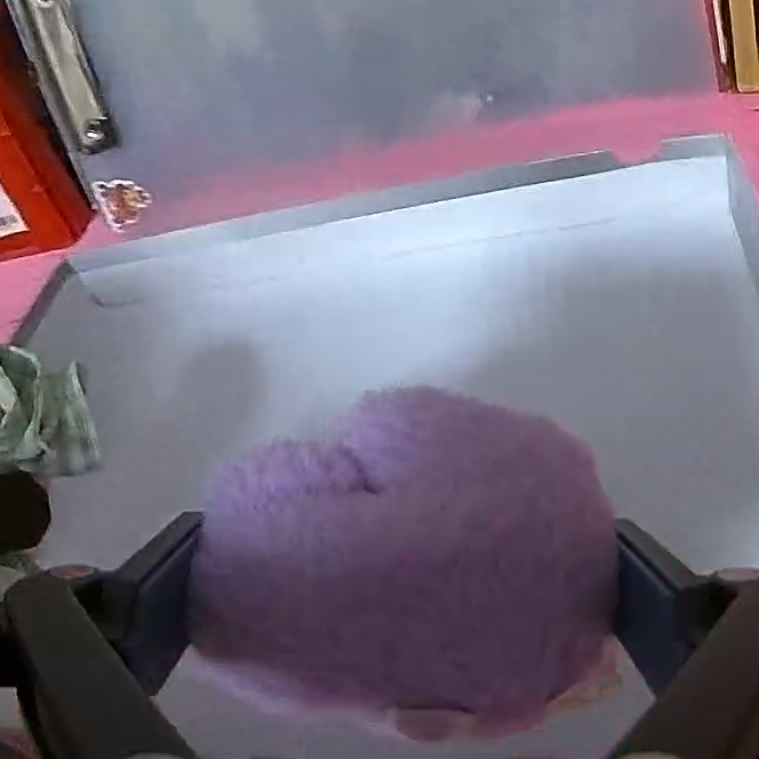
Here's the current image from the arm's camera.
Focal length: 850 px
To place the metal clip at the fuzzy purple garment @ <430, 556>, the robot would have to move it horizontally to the right in the image.
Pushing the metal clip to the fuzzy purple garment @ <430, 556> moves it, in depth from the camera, closer
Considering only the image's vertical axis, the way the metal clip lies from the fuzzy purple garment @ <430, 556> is up.
